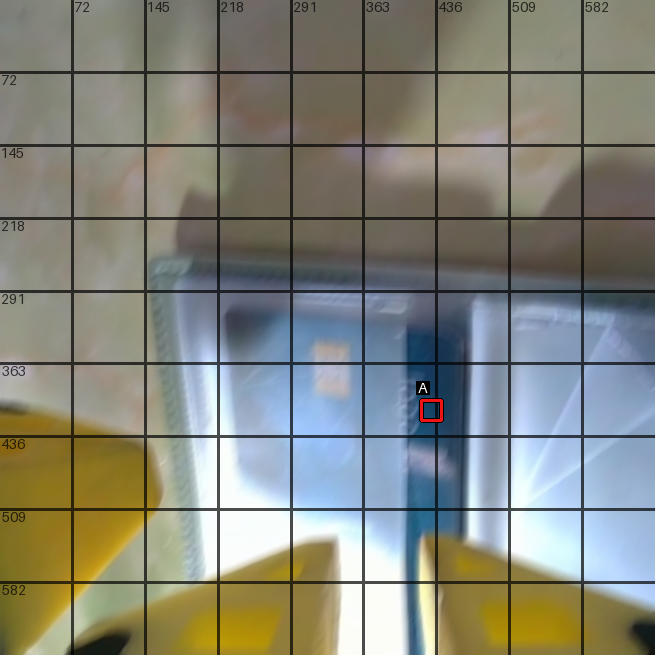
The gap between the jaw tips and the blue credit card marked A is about 3 centimetres.
